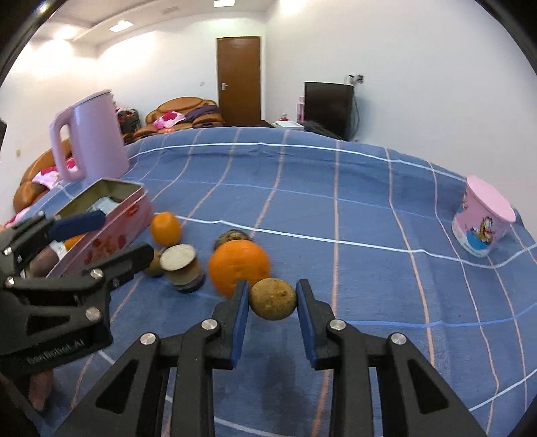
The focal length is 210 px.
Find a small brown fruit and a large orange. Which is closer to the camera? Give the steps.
Small brown fruit: at (273, 299), depth ≈ 10.5 cm
Large orange: at (238, 266), depth ≈ 14.0 cm
Depths: 10.5 < 14.0
Closer to the camera: small brown fruit
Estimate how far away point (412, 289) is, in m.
0.155
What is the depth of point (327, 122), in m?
1.527
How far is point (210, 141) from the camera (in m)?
0.349
